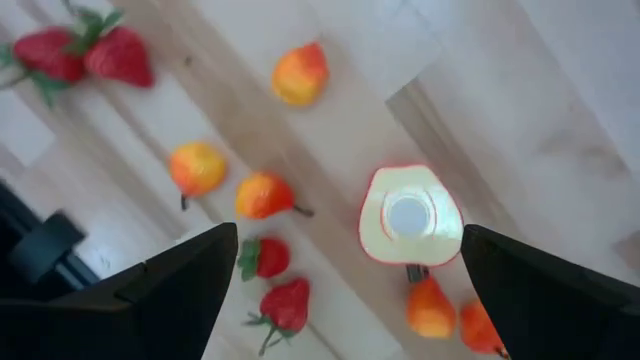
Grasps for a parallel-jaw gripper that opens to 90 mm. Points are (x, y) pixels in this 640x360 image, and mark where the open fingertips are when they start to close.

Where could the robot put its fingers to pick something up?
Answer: [[185, 124], [224, 202]]

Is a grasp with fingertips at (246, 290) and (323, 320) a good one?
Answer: Yes

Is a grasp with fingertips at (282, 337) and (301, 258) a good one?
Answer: Yes

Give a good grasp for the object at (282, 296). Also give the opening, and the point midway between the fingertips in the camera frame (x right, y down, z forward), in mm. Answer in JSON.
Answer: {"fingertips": [[253, 282], [323, 311]], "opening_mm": 51, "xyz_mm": [-22, 77, 217]}

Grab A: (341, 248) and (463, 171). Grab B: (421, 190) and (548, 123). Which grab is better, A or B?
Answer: A

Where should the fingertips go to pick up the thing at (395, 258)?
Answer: [[341, 236], [457, 176]]

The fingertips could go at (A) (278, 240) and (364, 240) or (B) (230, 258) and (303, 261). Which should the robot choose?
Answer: B

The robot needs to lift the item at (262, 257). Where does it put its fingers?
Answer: [[221, 262], [311, 244]]

